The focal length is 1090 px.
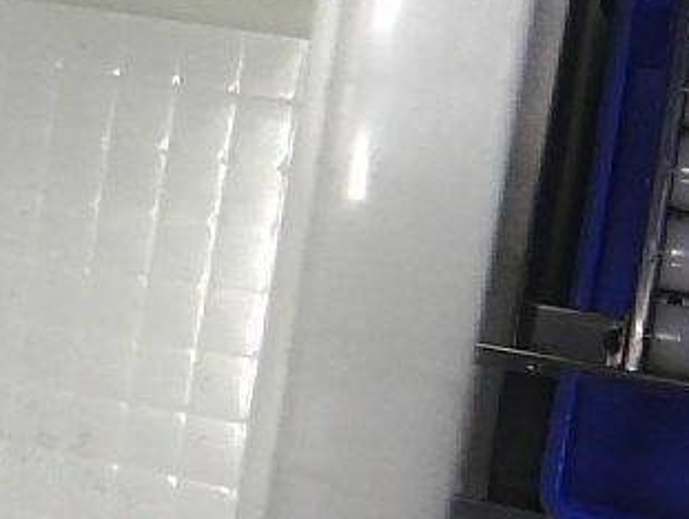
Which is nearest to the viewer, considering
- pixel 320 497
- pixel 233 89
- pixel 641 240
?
pixel 320 497

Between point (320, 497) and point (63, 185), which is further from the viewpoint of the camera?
point (63, 185)

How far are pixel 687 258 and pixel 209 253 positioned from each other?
0.246 meters

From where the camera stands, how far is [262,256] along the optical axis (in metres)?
0.305

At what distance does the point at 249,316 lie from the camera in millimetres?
305

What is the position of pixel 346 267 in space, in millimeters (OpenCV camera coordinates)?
(0, 1, 80)

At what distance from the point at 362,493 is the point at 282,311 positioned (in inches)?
0.58

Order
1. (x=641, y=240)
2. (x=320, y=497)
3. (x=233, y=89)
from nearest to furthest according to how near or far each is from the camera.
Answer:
(x=320, y=497)
(x=233, y=89)
(x=641, y=240)

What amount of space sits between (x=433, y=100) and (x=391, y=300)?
0.015m

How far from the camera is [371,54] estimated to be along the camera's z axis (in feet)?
0.264

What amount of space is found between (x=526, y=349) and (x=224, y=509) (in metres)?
0.207

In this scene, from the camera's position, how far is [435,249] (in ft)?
0.264

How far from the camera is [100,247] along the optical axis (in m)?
0.312

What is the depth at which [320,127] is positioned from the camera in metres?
0.082

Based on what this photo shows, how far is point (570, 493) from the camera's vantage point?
0.852 meters

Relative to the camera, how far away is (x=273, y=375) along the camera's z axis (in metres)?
0.082

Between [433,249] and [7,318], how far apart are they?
0.843 feet

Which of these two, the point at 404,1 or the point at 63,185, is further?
the point at 63,185

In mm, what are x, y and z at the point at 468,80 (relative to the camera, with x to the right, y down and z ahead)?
(9, -13, 81)

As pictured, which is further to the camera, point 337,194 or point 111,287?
point 111,287

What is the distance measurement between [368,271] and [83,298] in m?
0.244

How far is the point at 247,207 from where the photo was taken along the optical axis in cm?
30.6

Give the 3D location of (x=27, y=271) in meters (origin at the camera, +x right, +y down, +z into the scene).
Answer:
(-0.091, 0.004, 0.315)
